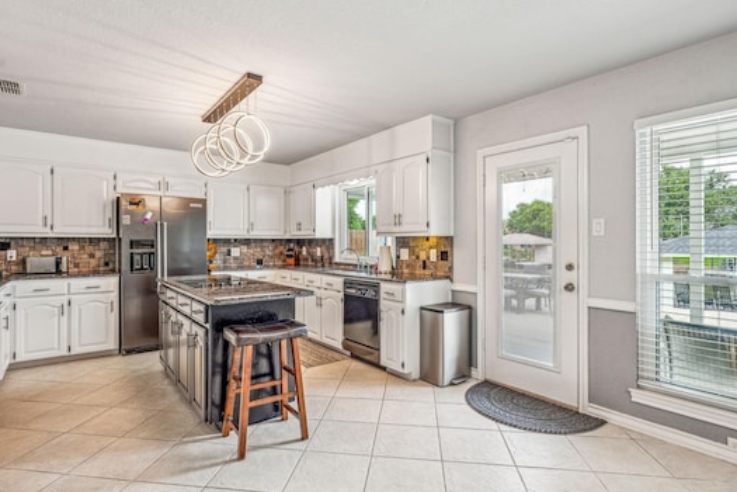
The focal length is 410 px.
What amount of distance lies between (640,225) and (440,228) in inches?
62.7

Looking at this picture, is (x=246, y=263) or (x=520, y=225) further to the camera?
(x=246, y=263)

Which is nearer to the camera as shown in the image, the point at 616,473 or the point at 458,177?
the point at 616,473

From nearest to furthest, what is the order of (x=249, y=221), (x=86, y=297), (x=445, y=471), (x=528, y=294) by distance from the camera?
(x=445, y=471)
(x=528, y=294)
(x=86, y=297)
(x=249, y=221)

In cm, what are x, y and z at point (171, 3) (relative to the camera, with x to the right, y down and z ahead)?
(-97, -120, 204)

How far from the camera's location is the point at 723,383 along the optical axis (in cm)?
244

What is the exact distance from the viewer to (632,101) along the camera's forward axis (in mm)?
2775

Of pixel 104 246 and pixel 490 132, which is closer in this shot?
pixel 490 132

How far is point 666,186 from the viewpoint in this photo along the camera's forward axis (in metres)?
2.65

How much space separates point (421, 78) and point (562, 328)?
2.13m

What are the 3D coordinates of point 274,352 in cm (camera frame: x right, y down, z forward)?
(-65, 73, 281)

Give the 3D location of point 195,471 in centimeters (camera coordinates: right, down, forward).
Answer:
(-94, 122, 221)

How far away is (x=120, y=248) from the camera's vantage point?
447 cm

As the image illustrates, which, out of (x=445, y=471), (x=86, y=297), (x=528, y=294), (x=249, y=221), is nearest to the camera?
(x=445, y=471)

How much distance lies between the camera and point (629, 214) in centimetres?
278

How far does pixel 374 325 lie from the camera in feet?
13.2

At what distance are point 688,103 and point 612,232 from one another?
0.87m

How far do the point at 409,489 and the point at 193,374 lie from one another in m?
1.71

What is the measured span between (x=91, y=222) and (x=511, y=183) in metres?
4.42

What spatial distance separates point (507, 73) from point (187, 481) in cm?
319

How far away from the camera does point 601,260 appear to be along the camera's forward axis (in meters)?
2.93

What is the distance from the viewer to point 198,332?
276cm

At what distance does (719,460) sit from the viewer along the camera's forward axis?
2.36 metres
